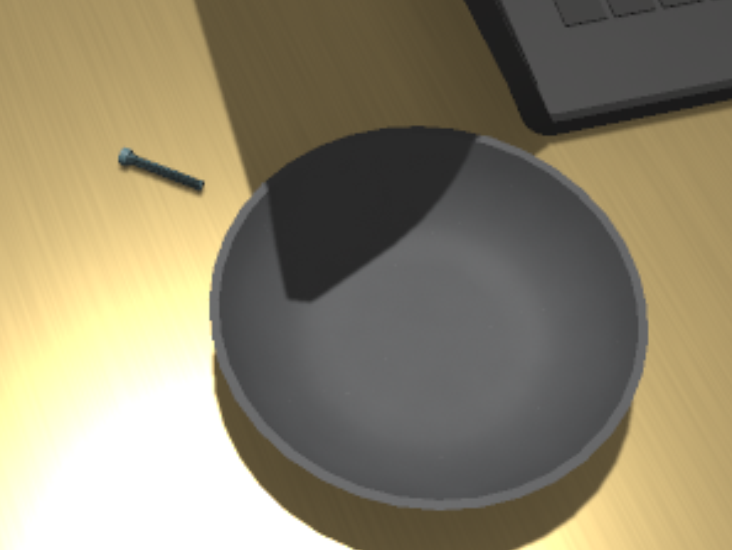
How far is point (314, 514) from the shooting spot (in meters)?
0.388

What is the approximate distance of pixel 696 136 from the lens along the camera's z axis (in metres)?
0.472

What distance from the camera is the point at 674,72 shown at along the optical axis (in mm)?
471

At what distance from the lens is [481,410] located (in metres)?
0.405

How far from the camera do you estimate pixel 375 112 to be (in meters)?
0.468

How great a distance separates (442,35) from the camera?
1.602 ft
